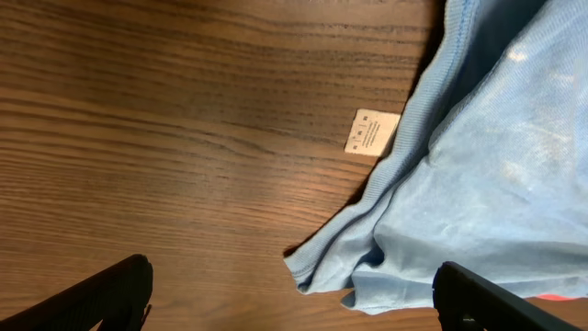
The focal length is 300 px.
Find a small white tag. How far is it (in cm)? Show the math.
Location: (369, 131)
Edge pixels: (364, 155), (379, 111)
Span in pixels = √((379 − 364)² + (155 − 111)²) = 46 px
Actual span ≈ 2.6 cm
Distance = focal length × actual span ÷ span in pixels = 300 × 2.6 ÷ 46 = 17.0 cm
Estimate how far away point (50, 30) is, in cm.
12.1
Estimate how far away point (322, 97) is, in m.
0.15
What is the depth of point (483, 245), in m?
0.22
